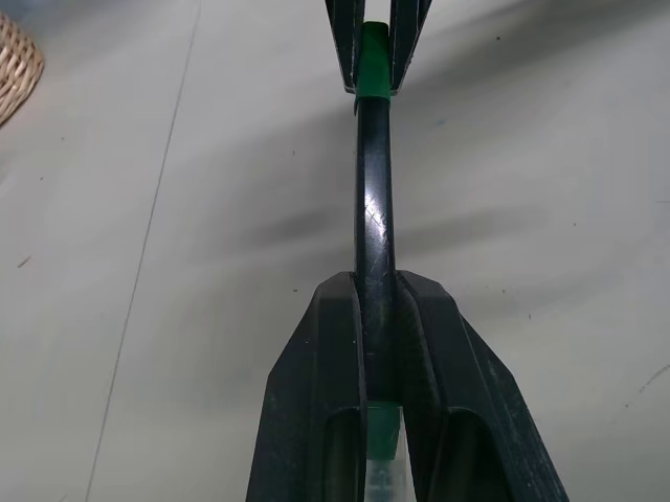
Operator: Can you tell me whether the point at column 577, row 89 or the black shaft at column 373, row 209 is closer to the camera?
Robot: the black shaft at column 373, row 209
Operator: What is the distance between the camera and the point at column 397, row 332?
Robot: 84 mm
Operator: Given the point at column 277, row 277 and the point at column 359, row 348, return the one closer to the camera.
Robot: the point at column 359, row 348
